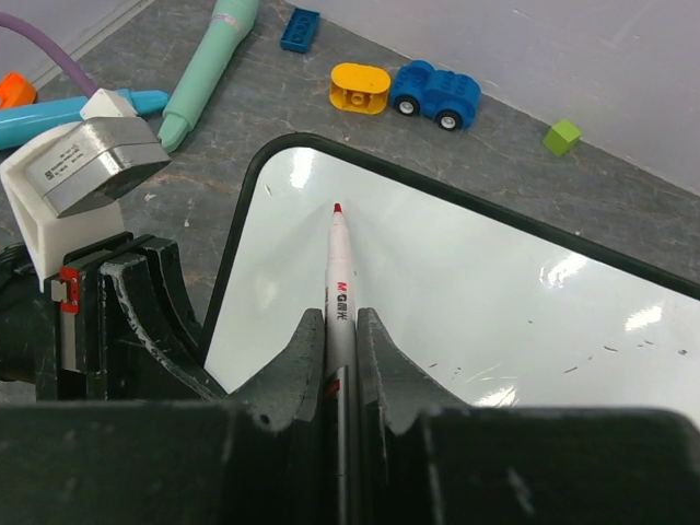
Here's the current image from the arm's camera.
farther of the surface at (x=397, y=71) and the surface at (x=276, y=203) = surface at (x=397, y=71)
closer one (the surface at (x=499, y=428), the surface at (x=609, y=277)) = surface at (x=499, y=428)
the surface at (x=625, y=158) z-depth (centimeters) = 52
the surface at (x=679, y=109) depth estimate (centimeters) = 46
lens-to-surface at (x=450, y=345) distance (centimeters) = 20
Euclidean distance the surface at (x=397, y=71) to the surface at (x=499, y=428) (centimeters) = 57
